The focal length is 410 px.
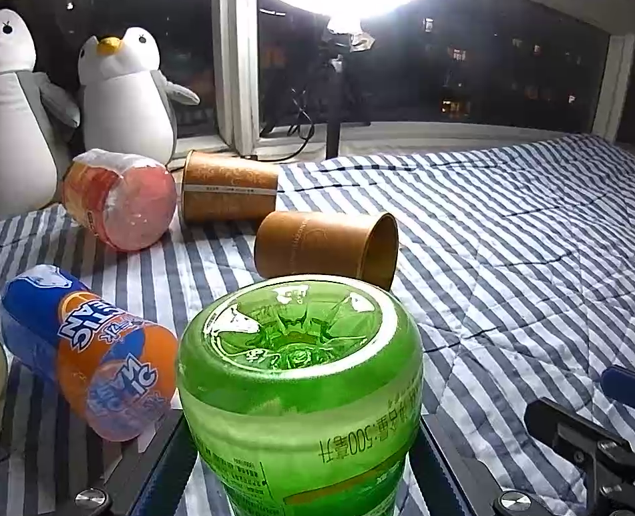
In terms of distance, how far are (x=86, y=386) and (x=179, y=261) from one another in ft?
0.599

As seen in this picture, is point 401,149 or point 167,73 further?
point 401,149

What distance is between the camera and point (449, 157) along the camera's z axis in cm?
54.8

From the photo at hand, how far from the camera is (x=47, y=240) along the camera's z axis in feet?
1.180

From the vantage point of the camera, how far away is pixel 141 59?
42.2 centimetres

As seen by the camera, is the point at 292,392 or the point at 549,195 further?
the point at 549,195

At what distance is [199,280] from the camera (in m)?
0.311

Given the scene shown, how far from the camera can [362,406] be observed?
0.084 m

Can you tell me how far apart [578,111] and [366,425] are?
3.416 feet

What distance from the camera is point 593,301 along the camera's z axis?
305mm

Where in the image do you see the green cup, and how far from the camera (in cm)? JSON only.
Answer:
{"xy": [302, 428], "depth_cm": 8.1}

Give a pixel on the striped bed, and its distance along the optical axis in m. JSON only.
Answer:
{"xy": [569, 254], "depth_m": 0.364}

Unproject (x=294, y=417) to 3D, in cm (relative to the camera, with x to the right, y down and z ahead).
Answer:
(-0.5, 3.3, 8.1)

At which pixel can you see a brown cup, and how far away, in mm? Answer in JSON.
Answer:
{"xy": [328, 254], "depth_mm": 251}

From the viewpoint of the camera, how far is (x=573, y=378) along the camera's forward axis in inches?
9.19

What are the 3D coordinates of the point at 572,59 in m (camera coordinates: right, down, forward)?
(0.574, -0.470, 0.723)

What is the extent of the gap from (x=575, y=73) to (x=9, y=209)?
109.4 cm

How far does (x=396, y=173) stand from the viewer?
503 mm

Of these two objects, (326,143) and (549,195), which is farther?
(326,143)

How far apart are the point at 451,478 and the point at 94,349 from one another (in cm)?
15.8
